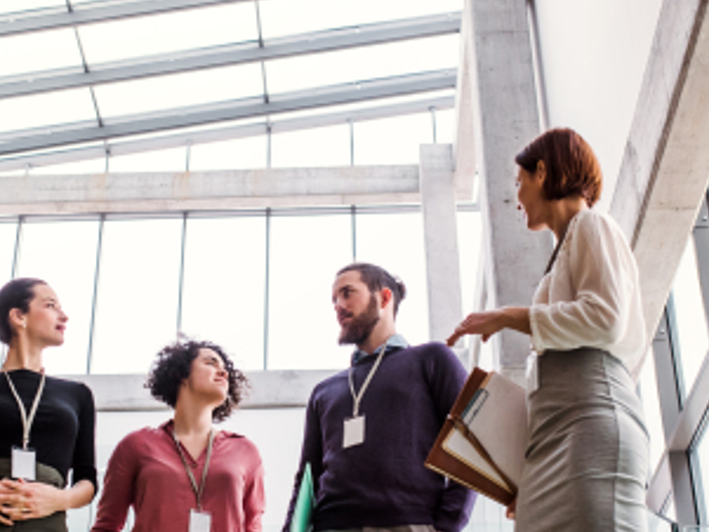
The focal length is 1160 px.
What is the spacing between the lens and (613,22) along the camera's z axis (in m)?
7.56

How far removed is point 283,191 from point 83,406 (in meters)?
16.3

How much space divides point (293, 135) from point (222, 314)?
3.52 metres

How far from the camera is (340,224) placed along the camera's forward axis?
20250 millimetres

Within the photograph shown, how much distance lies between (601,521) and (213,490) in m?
1.45

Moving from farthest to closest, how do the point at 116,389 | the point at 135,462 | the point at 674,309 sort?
the point at 116,389, the point at 674,309, the point at 135,462

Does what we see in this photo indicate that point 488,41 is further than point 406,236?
No

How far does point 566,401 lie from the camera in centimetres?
265

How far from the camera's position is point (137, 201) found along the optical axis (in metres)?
19.6

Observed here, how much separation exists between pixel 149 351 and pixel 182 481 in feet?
51.6

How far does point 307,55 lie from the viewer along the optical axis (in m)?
18.6

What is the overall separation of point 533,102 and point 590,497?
798cm

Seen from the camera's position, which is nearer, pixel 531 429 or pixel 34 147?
pixel 531 429

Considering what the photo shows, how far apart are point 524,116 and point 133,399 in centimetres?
996

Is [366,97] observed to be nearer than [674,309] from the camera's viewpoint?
No

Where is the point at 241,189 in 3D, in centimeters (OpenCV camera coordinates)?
(-193, -130, 1970)

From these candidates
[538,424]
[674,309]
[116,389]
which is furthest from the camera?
[116,389]

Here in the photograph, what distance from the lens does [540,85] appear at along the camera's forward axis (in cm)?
1062

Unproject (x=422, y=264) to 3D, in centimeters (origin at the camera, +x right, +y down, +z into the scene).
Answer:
(114, -2, 1966)

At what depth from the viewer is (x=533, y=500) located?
2631mm

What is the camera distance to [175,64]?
58.4 ft

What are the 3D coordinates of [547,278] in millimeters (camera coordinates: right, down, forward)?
(479, 33, 2927)

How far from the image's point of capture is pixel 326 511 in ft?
11.0
